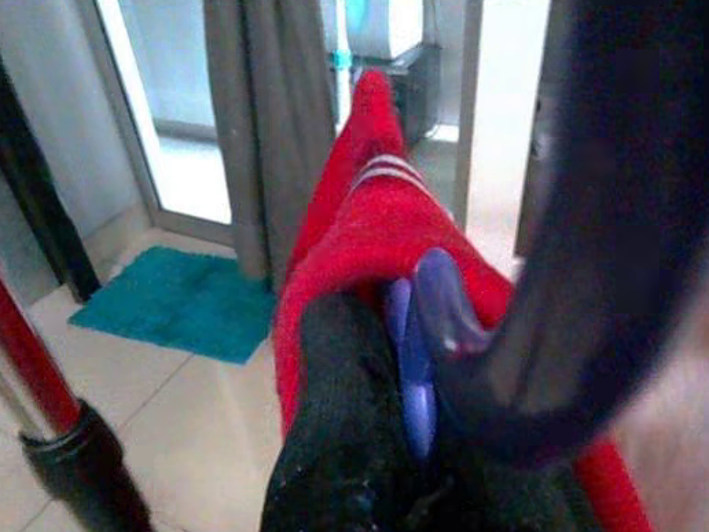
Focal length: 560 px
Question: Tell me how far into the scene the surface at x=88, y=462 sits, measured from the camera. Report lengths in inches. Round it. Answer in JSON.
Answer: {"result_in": 10}

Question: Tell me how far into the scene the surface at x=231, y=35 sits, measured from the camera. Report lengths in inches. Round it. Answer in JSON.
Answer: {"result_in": 34}

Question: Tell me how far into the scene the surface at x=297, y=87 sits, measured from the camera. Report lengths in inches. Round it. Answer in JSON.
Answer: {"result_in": 35}

